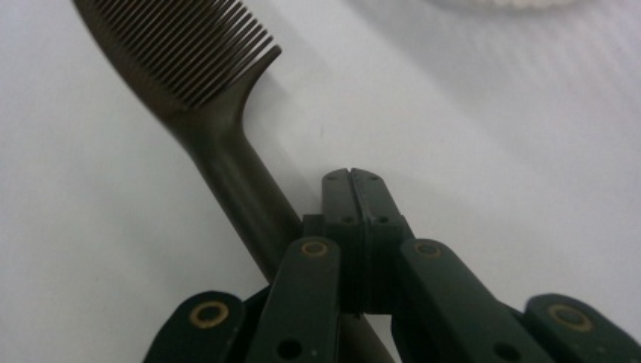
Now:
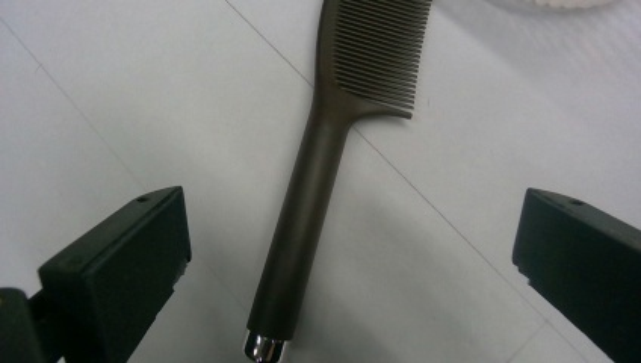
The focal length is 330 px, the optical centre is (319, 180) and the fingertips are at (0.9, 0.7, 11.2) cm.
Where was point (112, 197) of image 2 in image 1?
out of view
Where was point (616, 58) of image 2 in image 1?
[581, 79]
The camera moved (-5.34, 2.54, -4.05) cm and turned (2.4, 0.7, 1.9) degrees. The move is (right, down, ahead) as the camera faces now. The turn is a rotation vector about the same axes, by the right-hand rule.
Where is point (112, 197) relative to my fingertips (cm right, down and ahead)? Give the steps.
Same point in image 1: out of view, so can't triangulate
Estimated depth ≈ 15.5 cm
Right of the camera = (x − centre x) × depth / focal length = (112 − 319) × 15.5 / 330 = -9.7 cm
Down from the camera = (y − centre y) × depth / focal length = (197 − 180) × 15.5 / 330 = 0.8 cm
Offset = (right, down, depth) − fingertips = (-9.7, 0.8, 15.5) − (0.9, 0.7, 11.2) = (-10.6, 0.1, 4.3) cm
Between the fingers? no
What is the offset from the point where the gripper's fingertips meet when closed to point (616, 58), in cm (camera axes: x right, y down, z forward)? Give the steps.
Same point in image 1: (581, 79)
Lens distortion: small
With the camera's turn undone = (581, 79) rotated by (-2.4, -0.7, -1.9) degrees = (568, 86)
Parallax in x = 568 − 616 = -48 px
Pixels from centre = 568 − 319 = 249 px
Depth = (focal length × move right − pixels from centre × move ahead) / parallax = (330 × (-5.34) − 249 × (-4.05)) / (-48) = (-1762.2 − (-1008.45)) / (-48) = -753.75 / (-48) = 15.7 cm
Right of the camera = (x − centre x) × depth / focal length = (616 − 319) × 15.7 / 330 = 14.1 cm
Down from the camera = (y − centre y) × depth / focal length = (58 − 180) × 15.7 / 330 = -5.8 cm
Offset = (right, down, depth) − fingertips = (14.1, -5.8, 15.7) − (0.9, 0.7, 11.2) = (13.2, -6.5, 4.5) cm
Between the fingers? no
